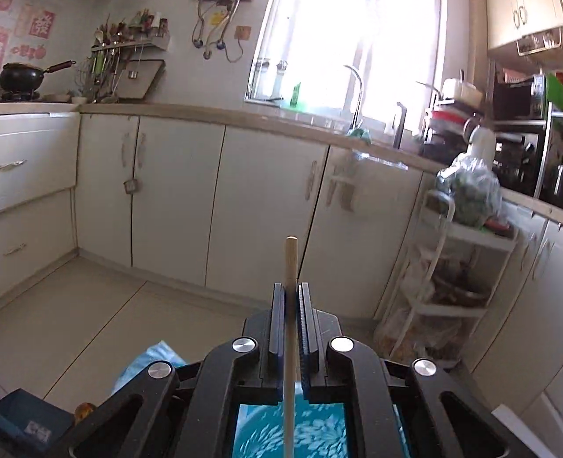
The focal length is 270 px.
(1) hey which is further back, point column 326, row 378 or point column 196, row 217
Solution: Point column 196, row 217.
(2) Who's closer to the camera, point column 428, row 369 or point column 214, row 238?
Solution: Point column 428, row 369.
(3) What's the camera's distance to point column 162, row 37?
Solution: About 47.0 inches.
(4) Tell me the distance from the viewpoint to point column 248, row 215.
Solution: About 39.4 inches.
